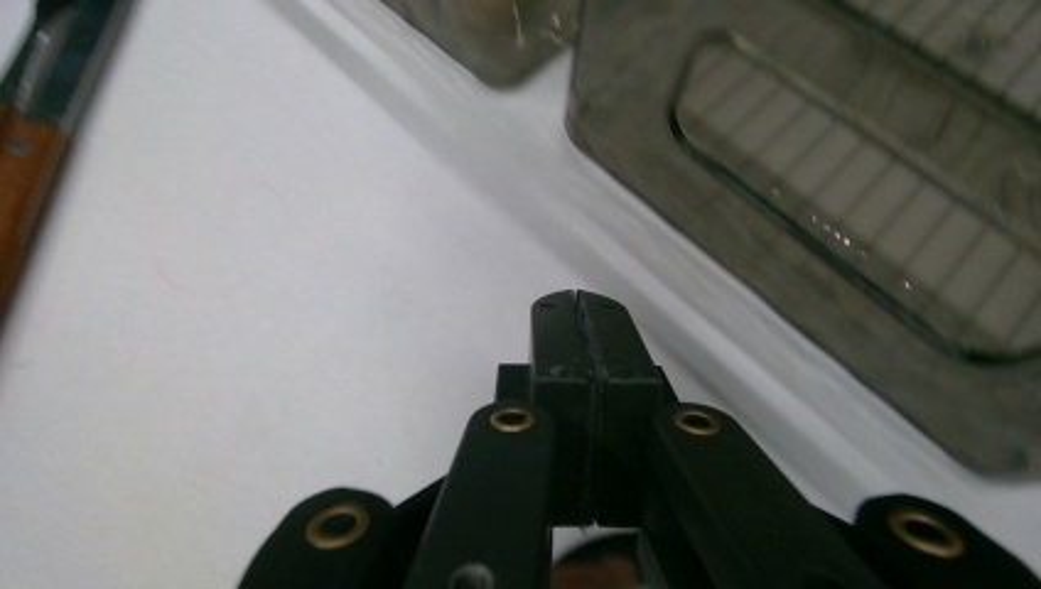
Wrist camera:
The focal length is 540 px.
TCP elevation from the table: 0.030 meters
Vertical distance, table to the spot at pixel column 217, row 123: 0.000 meters
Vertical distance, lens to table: 0.136 meters
